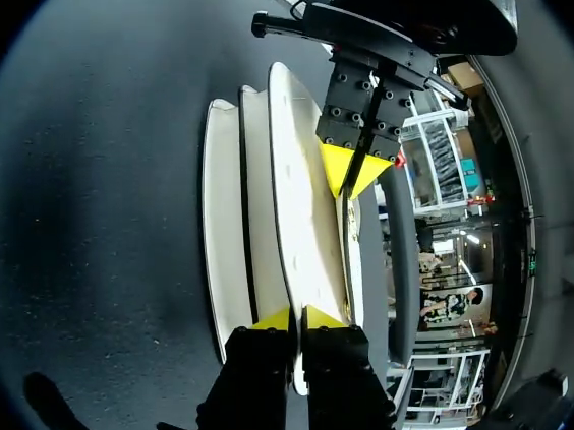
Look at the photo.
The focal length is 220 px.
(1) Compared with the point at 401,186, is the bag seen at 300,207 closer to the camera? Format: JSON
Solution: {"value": true}
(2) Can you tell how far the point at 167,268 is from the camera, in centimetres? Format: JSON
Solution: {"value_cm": 10.4}
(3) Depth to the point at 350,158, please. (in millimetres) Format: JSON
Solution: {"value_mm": 126}
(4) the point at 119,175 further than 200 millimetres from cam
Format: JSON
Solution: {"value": false}
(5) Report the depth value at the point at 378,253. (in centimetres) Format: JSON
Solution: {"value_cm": 44.2}
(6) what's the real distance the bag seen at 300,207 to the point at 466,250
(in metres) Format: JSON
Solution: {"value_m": 5.276}
